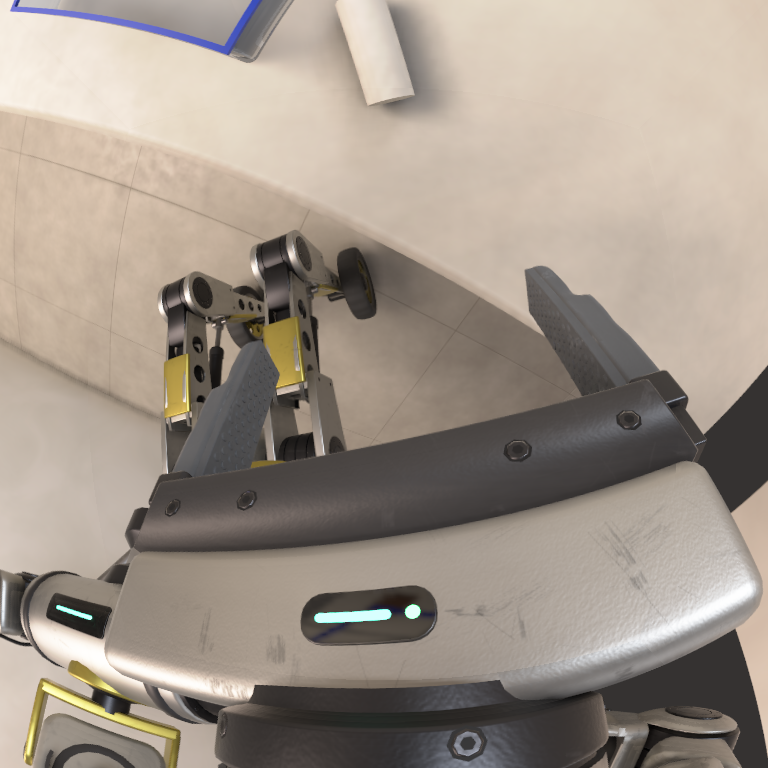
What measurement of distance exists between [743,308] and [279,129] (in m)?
0.580

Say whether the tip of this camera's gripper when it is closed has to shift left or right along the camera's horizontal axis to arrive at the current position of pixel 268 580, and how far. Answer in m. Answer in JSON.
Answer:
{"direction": "left", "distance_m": 0.022}

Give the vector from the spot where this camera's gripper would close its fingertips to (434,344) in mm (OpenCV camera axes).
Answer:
(171, -112, 1144)

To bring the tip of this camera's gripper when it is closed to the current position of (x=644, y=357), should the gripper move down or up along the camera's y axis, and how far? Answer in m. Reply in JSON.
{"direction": "down", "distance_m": 0.018}

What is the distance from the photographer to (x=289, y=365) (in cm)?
58.4

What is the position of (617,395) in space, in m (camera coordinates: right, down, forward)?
(0.042, 0.002, 0.060)

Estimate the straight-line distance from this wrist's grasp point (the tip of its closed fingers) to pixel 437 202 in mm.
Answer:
194

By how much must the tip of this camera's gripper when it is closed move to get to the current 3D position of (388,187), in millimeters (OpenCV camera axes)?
(0, -138, 132)

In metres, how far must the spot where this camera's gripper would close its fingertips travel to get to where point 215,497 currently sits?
0.101

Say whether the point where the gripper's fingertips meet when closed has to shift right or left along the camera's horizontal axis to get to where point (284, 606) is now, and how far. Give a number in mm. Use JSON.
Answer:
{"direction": "left", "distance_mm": 18}

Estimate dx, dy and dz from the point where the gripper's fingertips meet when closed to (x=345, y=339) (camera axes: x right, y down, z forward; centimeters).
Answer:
(-13.6, -12.8, 113.0)

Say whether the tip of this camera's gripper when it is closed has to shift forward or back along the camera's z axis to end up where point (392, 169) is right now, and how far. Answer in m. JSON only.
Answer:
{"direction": "forward", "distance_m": 0.123}

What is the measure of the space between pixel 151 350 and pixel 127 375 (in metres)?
0.223

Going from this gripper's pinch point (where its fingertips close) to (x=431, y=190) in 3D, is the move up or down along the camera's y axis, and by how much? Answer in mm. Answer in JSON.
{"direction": "up", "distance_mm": 136}

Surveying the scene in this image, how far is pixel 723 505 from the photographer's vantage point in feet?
0.120

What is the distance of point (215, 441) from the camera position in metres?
0.108

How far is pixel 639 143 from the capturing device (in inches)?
9.41

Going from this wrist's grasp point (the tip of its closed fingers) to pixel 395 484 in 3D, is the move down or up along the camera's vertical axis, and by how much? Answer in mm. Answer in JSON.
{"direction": "down", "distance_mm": 41}

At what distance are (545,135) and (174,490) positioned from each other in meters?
0.343

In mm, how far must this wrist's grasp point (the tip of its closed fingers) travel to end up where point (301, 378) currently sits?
445
